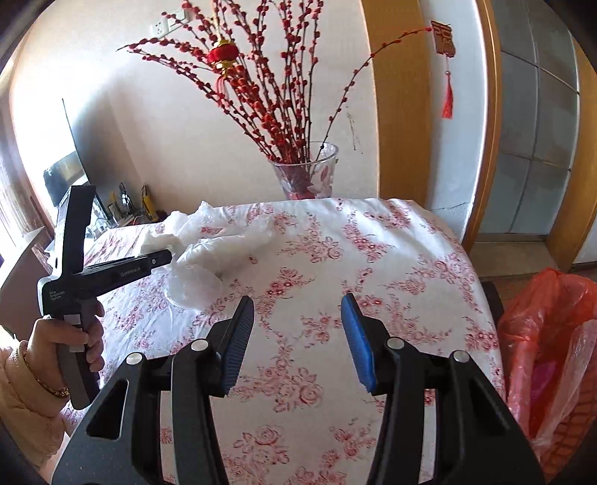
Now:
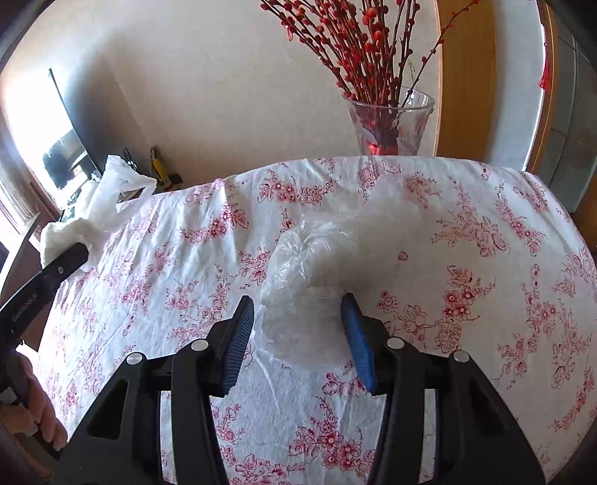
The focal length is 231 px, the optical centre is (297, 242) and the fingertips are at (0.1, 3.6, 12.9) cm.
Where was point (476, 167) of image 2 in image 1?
[333, 202]
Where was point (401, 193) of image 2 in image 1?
[267, 225]
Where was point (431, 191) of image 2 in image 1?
[290, 223]
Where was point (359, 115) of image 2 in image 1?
[280, 170]
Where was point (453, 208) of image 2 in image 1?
[302, 233]
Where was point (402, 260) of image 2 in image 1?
[252, 264]
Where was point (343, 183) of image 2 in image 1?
[237, 221]
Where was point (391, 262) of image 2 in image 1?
[243, 263]
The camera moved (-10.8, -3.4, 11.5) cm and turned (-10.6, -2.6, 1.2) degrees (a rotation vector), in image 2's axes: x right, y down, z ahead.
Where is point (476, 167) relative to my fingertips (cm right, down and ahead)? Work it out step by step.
Same point in image 1: (333, 202)
Lens distortion: too large to triangulate
Depth by eye ~ 15.7 cm
Right of the camera ~ 16.6 cm
Down from the camera ~ -6.9 cm
From the fingertips = (right, down, depth) - fingertips = (16.6, -6.9, 15.7) - (0.1, 3.6, 12.9) = (16.5, -10.5, 2.8) cm
Would the fingertips close on that exact spot? no
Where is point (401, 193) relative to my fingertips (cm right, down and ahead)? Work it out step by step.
Same point in image 1: (267, 225)
Lens distortion: too large to triangulate
Depth by eye ~ 16.9 cm
Right of the camera ~ 8.3 cm
Down from the camera ~ -3.9 cm
From the fingertips = (right, down, depth) - fingertips = (8.3, -3.9, 16.9) - (0.1, 3.6, 12.9) = (8.2, -7.5, 4.0) cm
Would the fingertips close on that exact spot? no
